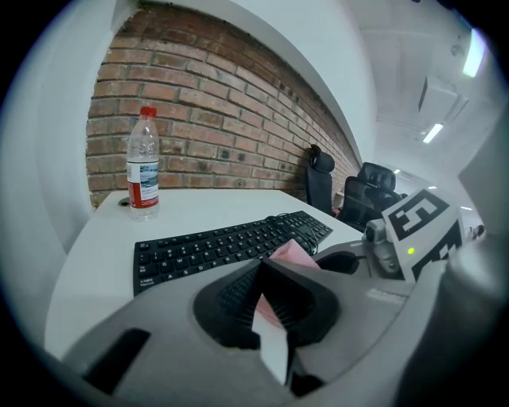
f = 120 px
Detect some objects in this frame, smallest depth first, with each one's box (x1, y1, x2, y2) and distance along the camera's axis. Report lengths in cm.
1. black keyboard: [133, 211, 332, 296], 11.5 cm
2. pink cloth: [270, 239, 320, 269], 13.0 cm
3. black office chair: [305, 145, 335, 215], 73.4 cm
4. black office chair: [337, 176, 400, 232], 85.3 cm

